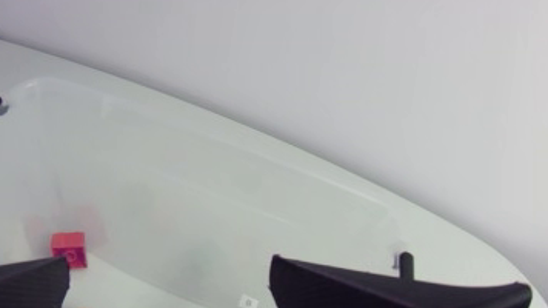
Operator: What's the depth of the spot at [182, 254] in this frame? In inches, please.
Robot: 10.7 inches
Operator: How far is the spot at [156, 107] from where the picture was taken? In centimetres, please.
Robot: 50.8 centimetres
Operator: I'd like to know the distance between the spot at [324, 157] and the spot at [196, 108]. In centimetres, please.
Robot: 21.4 centimetres
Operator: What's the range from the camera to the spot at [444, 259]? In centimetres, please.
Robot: 46.3 centimetres
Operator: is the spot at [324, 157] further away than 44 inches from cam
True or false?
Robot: false
